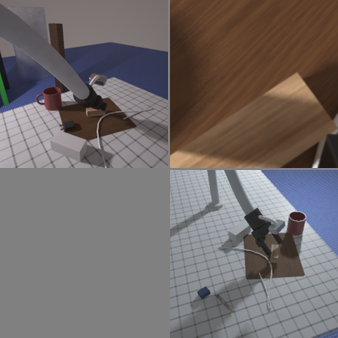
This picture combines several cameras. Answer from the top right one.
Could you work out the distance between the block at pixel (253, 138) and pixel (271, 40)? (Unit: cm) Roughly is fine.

About 7 centimetres.

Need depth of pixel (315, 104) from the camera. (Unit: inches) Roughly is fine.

About 5 inches.

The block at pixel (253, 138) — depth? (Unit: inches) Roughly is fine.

About 5 inches.

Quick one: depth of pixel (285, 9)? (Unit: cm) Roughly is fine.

About 17 centimetres.

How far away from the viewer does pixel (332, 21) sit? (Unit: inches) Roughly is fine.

About 7 inches.

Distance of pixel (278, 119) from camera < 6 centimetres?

No.

